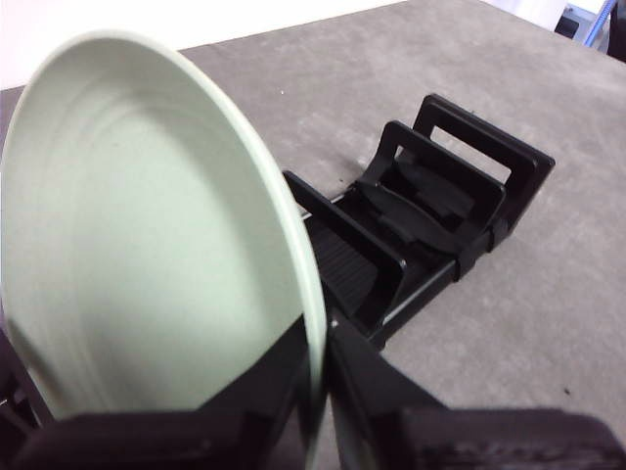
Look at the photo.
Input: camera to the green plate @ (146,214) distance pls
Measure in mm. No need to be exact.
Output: 171
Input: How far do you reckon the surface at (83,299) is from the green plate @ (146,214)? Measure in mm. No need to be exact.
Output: 59
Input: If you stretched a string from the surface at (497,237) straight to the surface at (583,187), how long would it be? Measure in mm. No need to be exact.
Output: 163
